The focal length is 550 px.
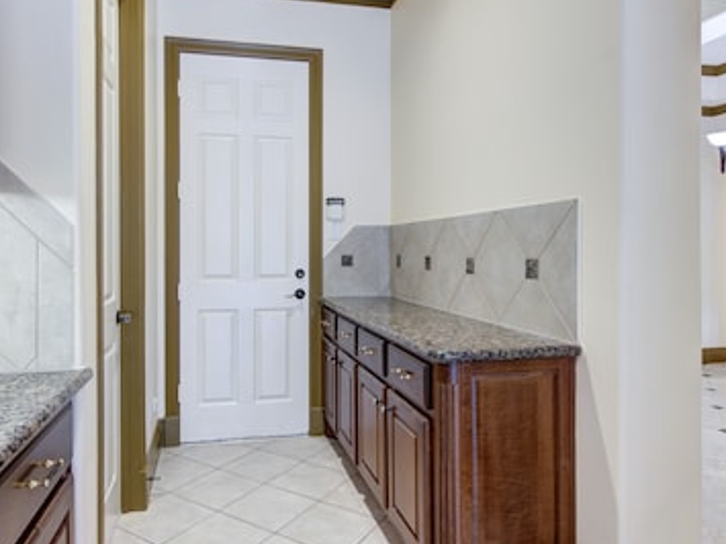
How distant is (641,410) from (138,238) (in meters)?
2.20

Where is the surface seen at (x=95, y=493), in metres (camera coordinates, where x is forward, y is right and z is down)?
(1.62, -0.81, 0.66)

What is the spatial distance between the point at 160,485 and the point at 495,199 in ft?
7.22

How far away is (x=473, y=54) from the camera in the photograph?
2.59 meters

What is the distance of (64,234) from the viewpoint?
137cm

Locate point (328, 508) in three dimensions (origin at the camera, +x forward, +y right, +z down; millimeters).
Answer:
(2643, -177, 1113)

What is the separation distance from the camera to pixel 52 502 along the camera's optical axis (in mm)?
1202

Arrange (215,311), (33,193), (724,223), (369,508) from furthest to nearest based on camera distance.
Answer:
(724,223) > (215,311) > (369,508) > (33,193)

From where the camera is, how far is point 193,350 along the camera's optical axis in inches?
134

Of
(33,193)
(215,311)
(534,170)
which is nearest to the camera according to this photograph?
(33,193)

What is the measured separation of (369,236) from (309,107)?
93cm

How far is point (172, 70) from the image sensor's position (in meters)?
3.25

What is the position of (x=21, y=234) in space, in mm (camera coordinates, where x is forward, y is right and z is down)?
(1353, -882, -98)

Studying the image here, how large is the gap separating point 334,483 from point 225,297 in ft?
4.25

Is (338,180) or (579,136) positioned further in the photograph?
(338,180)

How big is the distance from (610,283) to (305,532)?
1.63 meters

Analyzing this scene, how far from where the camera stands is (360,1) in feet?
11.9

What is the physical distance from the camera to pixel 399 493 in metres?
2.19

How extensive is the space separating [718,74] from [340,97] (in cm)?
426

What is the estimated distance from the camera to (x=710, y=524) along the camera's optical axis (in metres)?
2.61

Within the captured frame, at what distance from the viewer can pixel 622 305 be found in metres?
1.70

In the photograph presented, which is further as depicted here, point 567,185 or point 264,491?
point 264,491

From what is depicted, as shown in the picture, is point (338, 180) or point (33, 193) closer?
point (33, 193)
